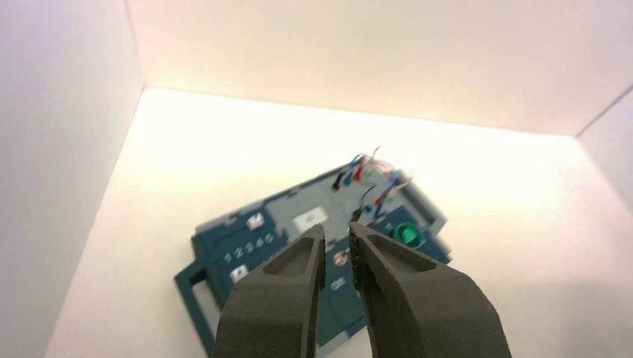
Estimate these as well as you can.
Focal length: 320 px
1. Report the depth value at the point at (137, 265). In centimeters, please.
47.1
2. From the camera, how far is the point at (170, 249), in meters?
0.494
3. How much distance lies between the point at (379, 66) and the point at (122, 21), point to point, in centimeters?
48.6
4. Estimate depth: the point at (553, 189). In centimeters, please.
75.2
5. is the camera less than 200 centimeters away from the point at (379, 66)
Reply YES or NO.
YES.
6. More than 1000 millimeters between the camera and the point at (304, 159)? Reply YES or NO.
NO.
